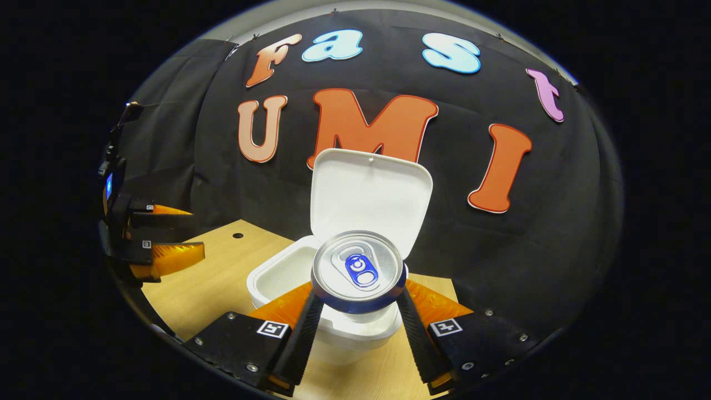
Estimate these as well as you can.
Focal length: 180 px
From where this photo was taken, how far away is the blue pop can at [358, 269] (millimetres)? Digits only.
111

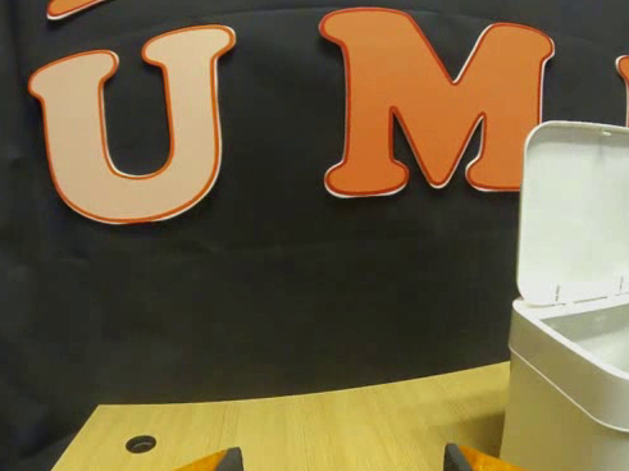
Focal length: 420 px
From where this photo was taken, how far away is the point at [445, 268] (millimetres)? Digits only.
641

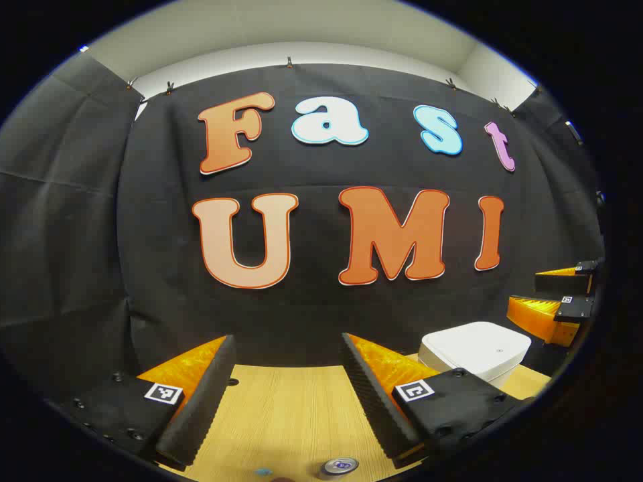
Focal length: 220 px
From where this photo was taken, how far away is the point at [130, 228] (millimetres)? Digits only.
406

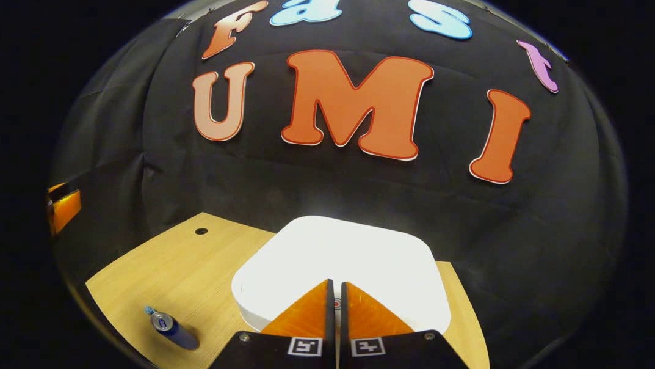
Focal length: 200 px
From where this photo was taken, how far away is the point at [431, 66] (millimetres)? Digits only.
336

